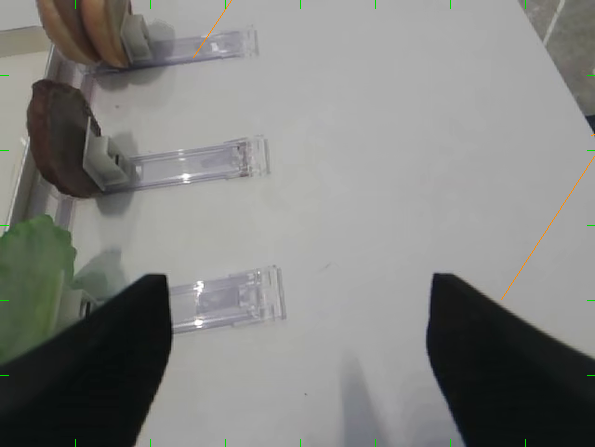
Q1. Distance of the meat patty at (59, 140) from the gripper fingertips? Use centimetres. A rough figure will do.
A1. 25 centimeters

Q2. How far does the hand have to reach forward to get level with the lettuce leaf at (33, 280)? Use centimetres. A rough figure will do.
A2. 11 centimeters

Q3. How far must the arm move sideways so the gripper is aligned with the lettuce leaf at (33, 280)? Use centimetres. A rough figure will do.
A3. left 14 centimeters

